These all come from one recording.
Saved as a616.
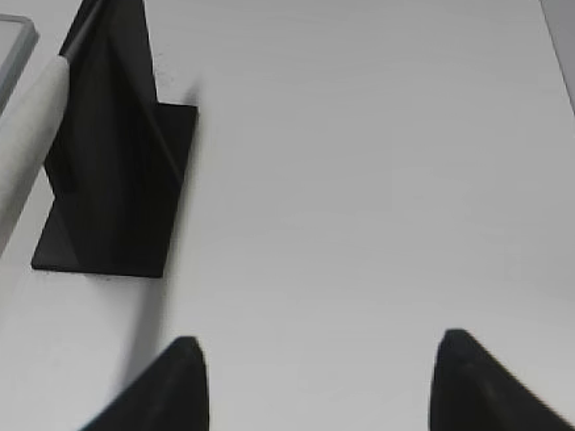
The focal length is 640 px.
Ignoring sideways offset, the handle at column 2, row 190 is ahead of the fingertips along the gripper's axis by one hundred thirty-nine millimetres.
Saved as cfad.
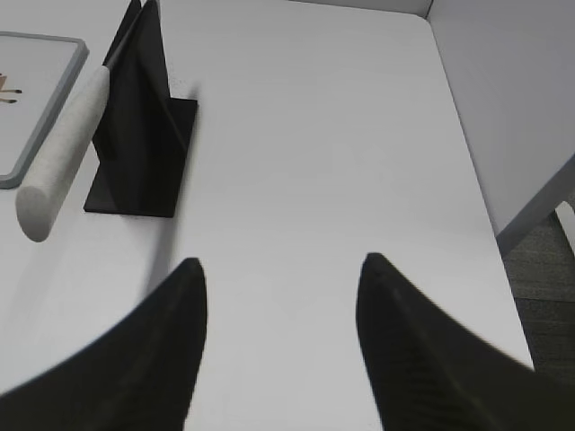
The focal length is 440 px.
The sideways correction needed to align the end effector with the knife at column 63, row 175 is one hundred nineteen millimetres left.
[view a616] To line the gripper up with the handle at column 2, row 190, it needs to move one hundred twenty millimetres left.
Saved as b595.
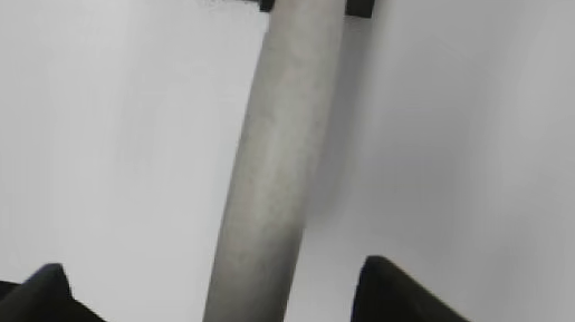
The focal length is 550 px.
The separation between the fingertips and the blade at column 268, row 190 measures twenty-nine millimetres.
